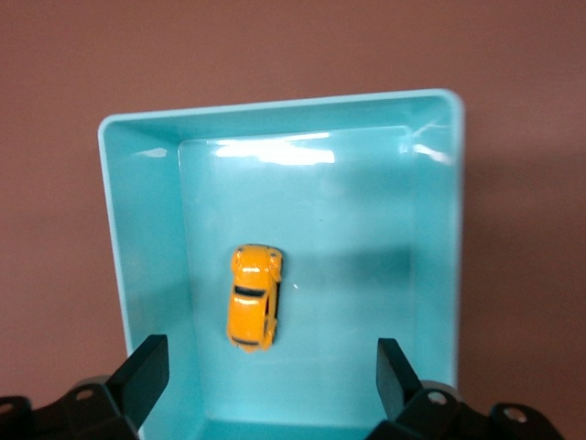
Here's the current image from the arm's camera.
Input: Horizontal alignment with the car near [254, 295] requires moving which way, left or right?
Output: left
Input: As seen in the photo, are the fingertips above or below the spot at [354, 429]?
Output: above
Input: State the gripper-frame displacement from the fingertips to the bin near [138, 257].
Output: 0.115 metres to the left / 0.025 metres up / 0.120 metres forward
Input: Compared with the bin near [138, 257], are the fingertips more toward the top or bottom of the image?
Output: bottom
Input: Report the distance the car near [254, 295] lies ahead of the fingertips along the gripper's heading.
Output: 0.157 metres
